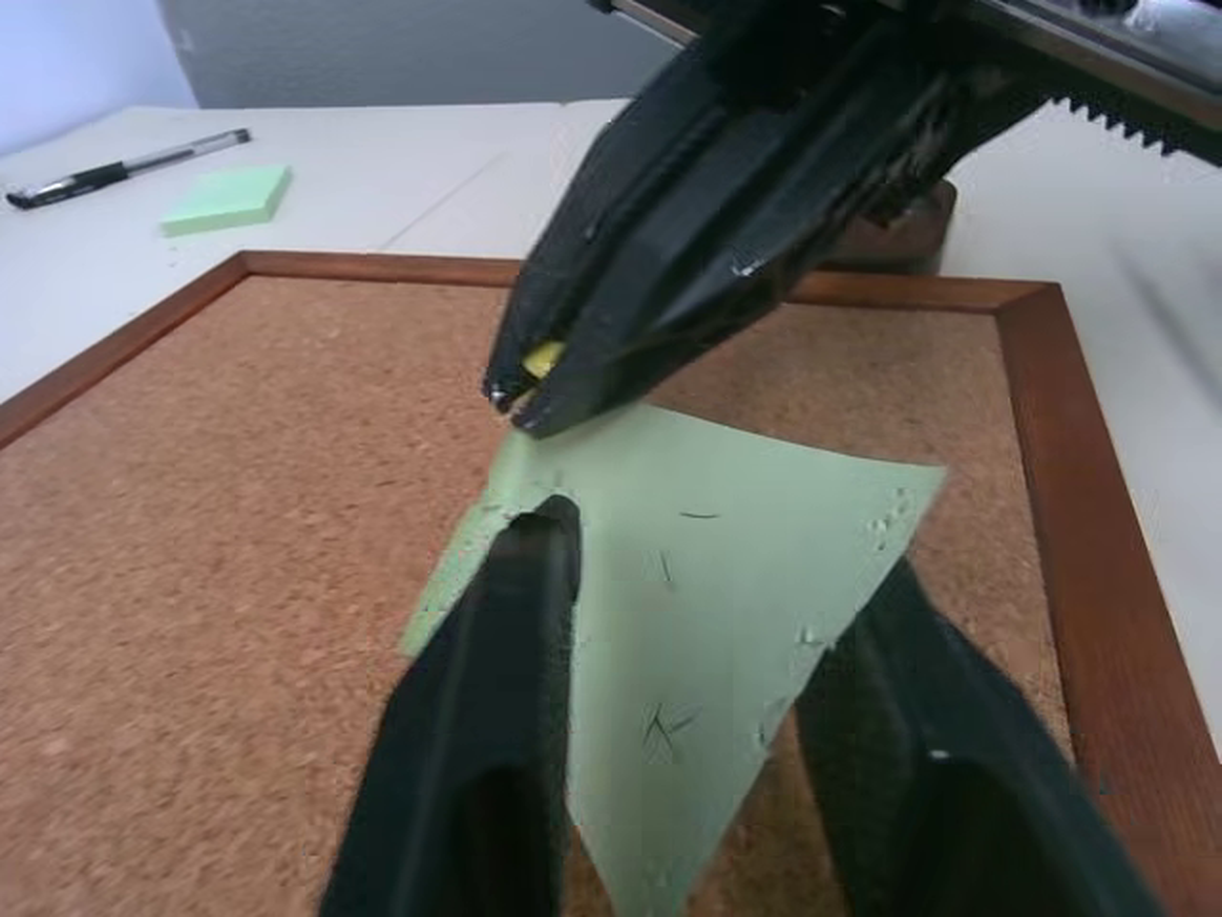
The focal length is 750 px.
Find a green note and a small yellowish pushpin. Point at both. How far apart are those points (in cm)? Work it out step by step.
Green note: at (226, 199), depth ≈ 38.8 cm
Small yellowish pushpin: at (541, 362), depth ≈ 10.2 cm
Offset across the image ≈ 22.8 cm
Depth offset = 38.8 − 10.2 = 28.6 cm
Distance = √(offset across the image² + depth offset²) = √(22.8² + 28.6²) = 36.6 cm
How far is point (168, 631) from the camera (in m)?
0.15
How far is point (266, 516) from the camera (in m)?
0.17
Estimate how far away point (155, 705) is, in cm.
13.4
